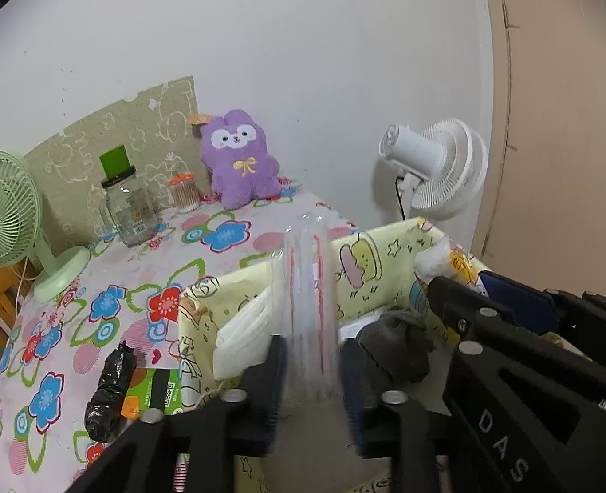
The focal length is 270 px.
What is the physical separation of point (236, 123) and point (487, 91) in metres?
0.948

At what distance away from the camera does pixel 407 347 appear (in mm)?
171

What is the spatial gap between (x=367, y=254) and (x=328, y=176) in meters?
0.568

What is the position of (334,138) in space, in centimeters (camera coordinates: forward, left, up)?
(68.3, -8.1, 28.8)

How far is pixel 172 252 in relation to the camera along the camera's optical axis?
0.408m

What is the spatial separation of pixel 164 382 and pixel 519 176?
3.906 feet

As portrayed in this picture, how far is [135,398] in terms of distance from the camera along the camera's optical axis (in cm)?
17.5

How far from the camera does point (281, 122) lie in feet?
1.994

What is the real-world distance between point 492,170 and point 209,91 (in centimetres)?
106.3

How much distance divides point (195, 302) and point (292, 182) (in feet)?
1.472

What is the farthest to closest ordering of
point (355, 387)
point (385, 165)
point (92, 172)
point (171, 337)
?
point (385, 165)
point (92, 172)
point (171, 337)
point (355, 387)

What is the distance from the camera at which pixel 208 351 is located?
153 mm

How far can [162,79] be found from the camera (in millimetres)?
445

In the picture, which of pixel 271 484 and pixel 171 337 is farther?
pixel 171 337

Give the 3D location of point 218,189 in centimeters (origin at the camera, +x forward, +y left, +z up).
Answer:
(50.0, 16.1, 11.1)

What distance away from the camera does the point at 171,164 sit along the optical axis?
545 mm

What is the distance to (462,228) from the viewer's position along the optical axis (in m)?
1.089

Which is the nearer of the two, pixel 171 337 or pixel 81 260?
pixel 171 337

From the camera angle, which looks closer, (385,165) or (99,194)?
(99,194)

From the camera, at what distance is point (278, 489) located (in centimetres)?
12.5

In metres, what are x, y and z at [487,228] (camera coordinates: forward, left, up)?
(1.032, -0.828, 0.102)

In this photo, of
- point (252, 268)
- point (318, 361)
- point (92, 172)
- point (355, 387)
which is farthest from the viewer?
point (92, 172)

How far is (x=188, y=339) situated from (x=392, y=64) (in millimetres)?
820
